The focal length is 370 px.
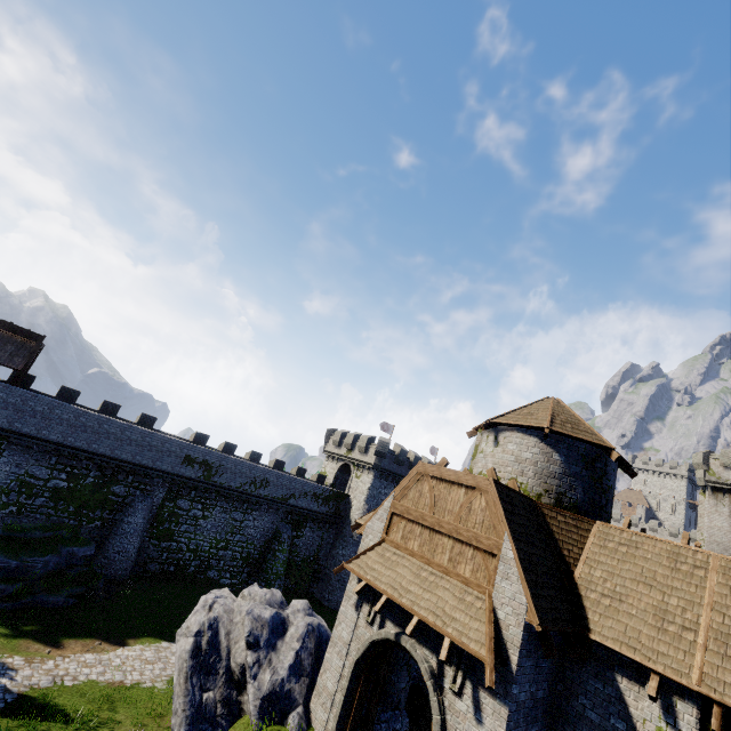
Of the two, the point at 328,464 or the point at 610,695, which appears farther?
the point at 328,464

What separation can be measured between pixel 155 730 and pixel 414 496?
14.0 metres

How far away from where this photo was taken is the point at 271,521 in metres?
35.5

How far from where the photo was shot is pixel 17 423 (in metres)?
23.9

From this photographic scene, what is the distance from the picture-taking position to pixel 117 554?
2628 centimetres

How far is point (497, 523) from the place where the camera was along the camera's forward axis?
34.9 feet

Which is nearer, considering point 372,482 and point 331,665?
point 331,665

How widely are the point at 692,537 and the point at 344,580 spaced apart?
67295mm

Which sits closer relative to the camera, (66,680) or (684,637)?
(684,637)

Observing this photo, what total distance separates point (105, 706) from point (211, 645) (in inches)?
279

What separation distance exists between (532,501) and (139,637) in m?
22.8

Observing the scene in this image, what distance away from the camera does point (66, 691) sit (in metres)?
15.4

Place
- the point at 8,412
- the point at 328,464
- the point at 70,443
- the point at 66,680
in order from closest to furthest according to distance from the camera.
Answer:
1. the point at 66,680
2. the point at 8,412
3. the point at 70,443
4. the point at 328,464

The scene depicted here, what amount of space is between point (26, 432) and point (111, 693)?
1726 cm

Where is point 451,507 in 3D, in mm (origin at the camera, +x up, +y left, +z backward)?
(-4647, -2818, -11945)

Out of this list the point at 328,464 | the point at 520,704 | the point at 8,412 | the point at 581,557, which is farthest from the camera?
the point at 328,464

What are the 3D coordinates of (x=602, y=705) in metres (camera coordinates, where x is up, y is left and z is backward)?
(-8.96, -6.25, -9.63)

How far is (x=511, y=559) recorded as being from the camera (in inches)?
390

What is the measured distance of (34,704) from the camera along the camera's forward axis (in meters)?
14.3

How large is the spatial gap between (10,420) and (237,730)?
78.1 feet

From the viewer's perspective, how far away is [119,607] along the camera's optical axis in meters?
22.9

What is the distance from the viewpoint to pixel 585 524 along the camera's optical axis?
12.7 metres

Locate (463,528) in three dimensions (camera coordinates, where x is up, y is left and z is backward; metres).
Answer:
(-5.01, -3.01, -11.26)
